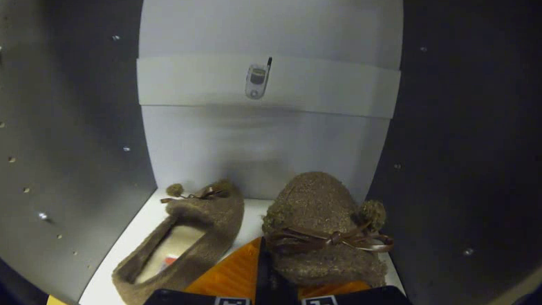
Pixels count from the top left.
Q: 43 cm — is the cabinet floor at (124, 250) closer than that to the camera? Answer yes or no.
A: yes
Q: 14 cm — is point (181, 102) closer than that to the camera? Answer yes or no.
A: no
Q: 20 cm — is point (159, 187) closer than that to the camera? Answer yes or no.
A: no
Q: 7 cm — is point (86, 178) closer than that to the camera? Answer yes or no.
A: no
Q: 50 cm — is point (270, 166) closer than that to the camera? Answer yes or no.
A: yes
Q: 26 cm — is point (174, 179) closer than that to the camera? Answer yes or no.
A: no
